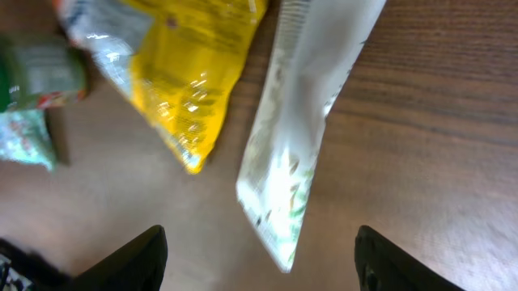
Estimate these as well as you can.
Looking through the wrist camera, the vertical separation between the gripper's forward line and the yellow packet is 5 centimetres up.
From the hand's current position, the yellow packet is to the left.
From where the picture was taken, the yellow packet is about 16 centimetres away.
